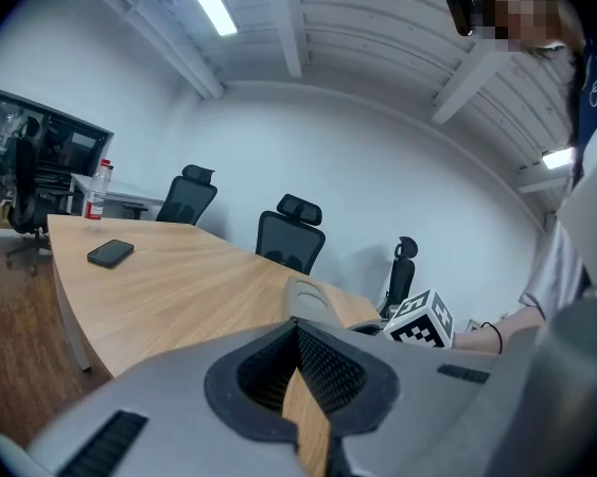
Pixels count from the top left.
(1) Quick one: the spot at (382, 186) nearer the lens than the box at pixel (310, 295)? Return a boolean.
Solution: false
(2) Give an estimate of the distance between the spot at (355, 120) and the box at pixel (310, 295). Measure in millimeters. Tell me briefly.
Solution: The estimated distance from the box at pixel (310, 295) to the spot at (355, 120) is 1941 mm.
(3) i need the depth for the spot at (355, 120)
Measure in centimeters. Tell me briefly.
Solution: Seen from the camera, the spot at (355, 120) lies at a depth of 151.8 cm.
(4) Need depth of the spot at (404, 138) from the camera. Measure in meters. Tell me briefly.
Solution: In this image, the depth of the spot at (404, 138) is roughly 1.451 m.
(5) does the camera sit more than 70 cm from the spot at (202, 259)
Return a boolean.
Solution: false
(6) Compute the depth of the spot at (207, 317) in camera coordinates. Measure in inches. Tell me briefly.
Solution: The range from the camera to the spot at (207, 317) is 10.3 in.
